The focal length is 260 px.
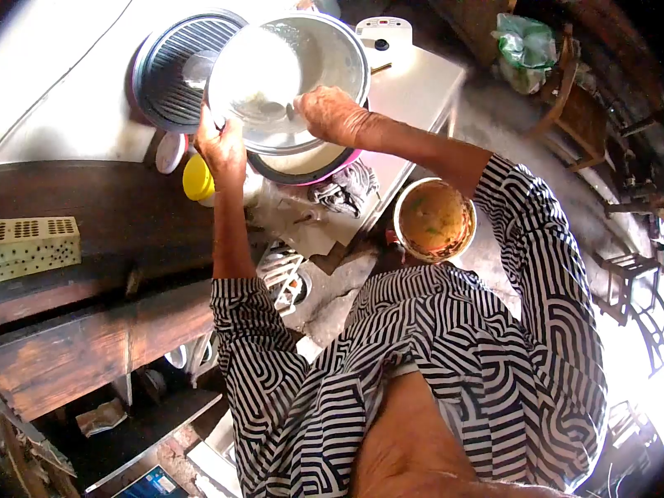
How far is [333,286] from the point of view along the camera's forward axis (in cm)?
137.9

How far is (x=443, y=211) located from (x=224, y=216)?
0.959 metres

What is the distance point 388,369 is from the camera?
0.209m

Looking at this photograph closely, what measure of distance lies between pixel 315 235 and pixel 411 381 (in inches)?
19.90

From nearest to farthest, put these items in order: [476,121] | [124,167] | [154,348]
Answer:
[154,348]
[124,167]
[476,121]

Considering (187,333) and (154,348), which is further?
(187,333)

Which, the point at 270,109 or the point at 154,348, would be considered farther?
the point at 154,348

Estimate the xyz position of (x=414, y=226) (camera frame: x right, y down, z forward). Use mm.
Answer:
(348, -94, 1033)

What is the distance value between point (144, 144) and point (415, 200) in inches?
40.64

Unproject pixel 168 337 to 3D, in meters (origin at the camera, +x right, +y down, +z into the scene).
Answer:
(-0.383, 0.205, 0.481)

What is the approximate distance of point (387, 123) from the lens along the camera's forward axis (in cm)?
24.9

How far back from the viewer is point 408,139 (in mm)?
244

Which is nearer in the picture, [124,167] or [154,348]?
[154,348]

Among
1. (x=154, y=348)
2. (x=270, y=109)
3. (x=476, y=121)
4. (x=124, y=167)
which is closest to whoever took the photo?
(x=270, y=109)

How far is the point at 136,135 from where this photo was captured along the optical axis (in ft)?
1.731

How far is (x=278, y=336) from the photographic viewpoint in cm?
33.0

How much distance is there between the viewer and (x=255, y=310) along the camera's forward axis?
31.9 centimetres

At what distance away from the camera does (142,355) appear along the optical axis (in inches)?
16.49

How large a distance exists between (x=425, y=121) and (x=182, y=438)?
1.684 metres

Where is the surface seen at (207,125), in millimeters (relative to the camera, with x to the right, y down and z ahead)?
(-141, -144, 244)

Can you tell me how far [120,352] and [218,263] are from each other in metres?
0.335

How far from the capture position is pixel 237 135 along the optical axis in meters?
0.264

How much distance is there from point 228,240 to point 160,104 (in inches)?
20.55
